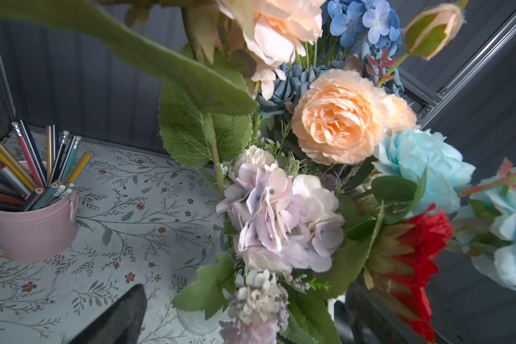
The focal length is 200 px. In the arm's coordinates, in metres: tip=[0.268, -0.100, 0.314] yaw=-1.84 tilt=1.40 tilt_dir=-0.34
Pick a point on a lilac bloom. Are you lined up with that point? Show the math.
Lilac bloom: pixel (374, 19)
Where the gripper would land if it went straight down: below the image
Gap right in the image ~ 0.117 m
Gap up in the image ~ 0.268 m
Image right, in the arm's axes = (cos(yaw), sin(yaw)) = (cos(-1.84), sin(-1.84)) = (-0.266, -0.964)
Image up, in the arm's axes = (-sin(yaw), cos(yaw)) = (0.964, -0.266)
Move = gap right * image right + gap up * image up = 0.117 * (-0.266, -0.964) + 0.268 * (0.964, -0.266) = (0.227, -0.184) m
New position = tip + move = (0.268, -0.100) + (0.227, -0.184) = (0.495, -0.284) m
Distance to move = sqrt(0.227**2 + (-0.184)**2) = 0.292 m
Lined up (within 0.02 m)? 0.292 >= 0.02, so no
